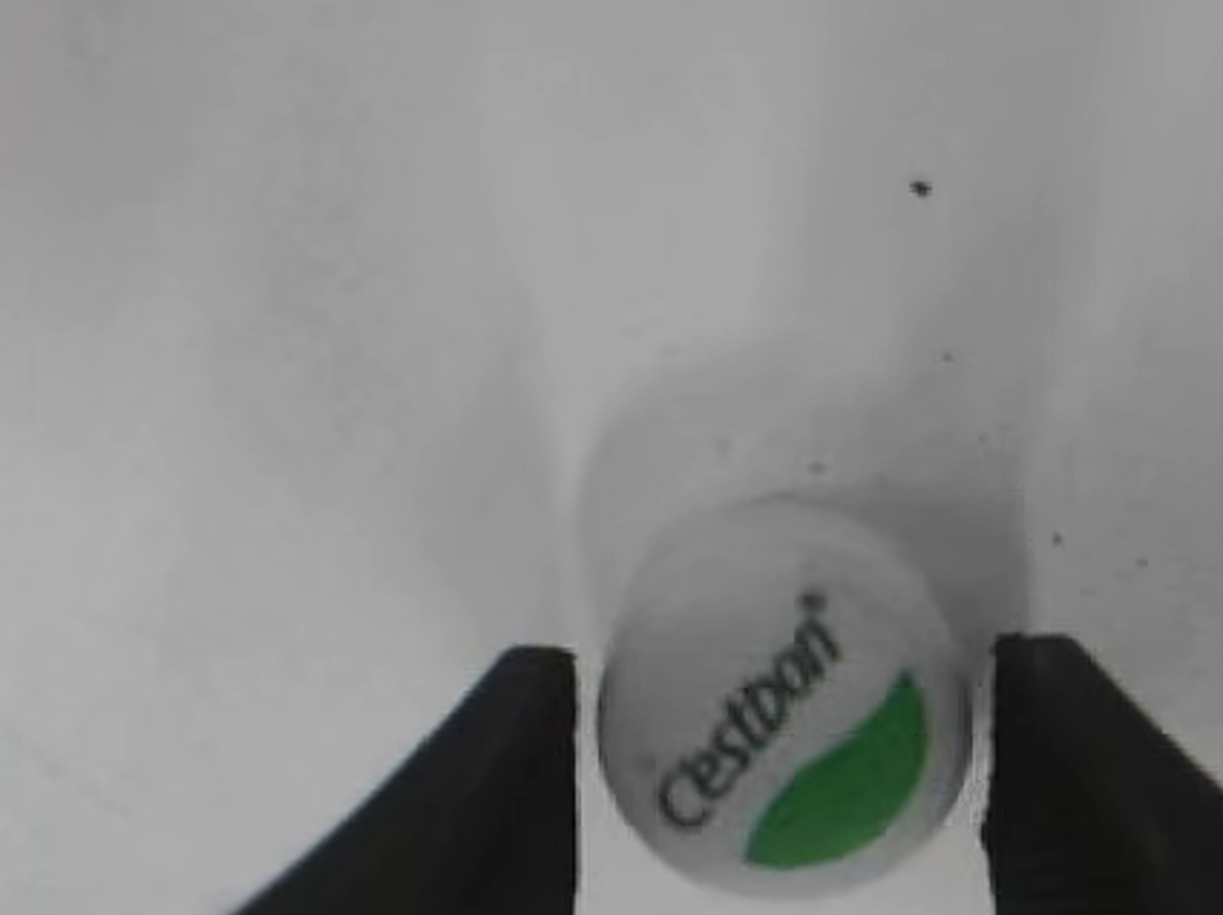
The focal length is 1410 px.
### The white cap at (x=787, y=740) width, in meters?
roughly 0.030 meters

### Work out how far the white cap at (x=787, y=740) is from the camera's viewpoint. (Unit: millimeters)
Maybe 109 millimeters.

